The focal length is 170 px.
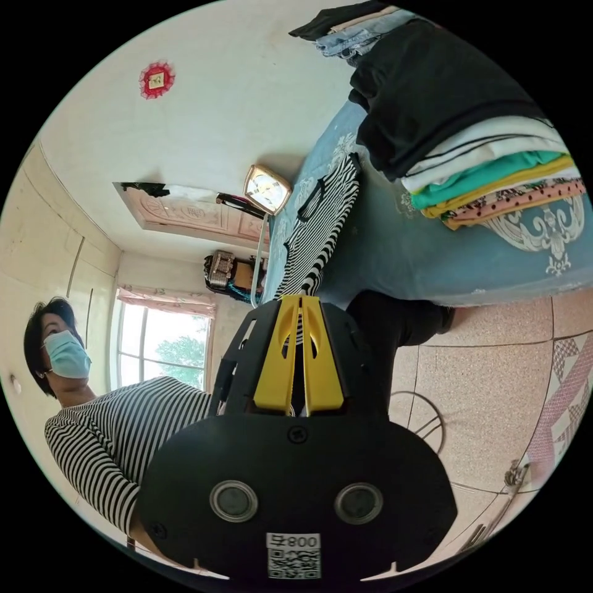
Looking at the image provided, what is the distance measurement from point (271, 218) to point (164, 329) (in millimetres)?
3389

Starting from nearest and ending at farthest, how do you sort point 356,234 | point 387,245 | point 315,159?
point 387,245, point 356,234, point 315,159

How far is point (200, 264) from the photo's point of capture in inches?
129.24

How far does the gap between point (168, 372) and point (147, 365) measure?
56.0cm

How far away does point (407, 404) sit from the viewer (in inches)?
30.64

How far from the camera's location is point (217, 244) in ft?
8.14

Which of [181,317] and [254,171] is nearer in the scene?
[254,171]

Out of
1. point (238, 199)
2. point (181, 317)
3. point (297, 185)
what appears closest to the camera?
point (297, 185)

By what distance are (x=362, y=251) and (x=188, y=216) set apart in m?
2.47

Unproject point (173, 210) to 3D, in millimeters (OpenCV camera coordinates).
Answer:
(-1652, -1205, 1740)

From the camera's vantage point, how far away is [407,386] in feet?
2.69

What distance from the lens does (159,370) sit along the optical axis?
296.1 cm

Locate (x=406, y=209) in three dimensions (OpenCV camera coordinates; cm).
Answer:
(22.0, -18.9, 28.5)

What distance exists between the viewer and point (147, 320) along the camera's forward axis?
9.670 feet

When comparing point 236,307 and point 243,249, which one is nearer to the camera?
point 243,249

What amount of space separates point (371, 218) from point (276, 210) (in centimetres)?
123.2

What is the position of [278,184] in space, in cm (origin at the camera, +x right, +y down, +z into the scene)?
(-15.1, -88.1, 112.4)

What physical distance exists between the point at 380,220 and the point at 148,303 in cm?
405.5

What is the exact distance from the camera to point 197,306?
3.17m

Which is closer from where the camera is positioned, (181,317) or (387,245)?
(387,245)

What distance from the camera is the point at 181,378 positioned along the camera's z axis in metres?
3.13

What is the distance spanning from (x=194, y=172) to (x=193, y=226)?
1197 mm

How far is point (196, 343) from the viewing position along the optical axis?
3.33 metres
